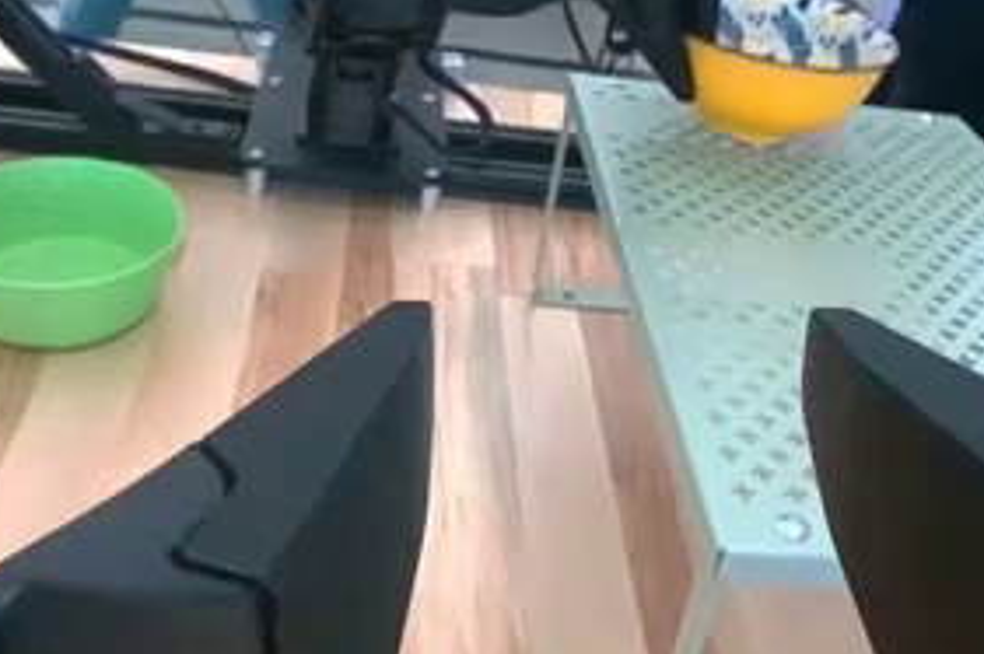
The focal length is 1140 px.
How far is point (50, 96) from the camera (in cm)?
72.5
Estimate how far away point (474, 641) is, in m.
0.431
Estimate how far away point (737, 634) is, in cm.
45.2
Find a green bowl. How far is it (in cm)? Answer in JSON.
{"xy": [54, 232], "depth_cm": 60.3}
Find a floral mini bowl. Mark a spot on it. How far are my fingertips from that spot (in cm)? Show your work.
Where the fingertips would meet: at (623, 352), depth ≈ 10.9 cm
Floral mini bowl: at (793, 26), depth ≈ 58.0 cm
Forward = object depth - fingertip depth = 58.0 - 10.9 = 47.1 cm
Right of the fingertips ≈ 13.2 cm
Down from the fingertips ≈ -8.6 cm
Total distance = sqrt(forward^2 + right^2 + down^2) = sqrt(47.1^2 + 13.2^2 + (-8.6)^2) = 49.7 cm
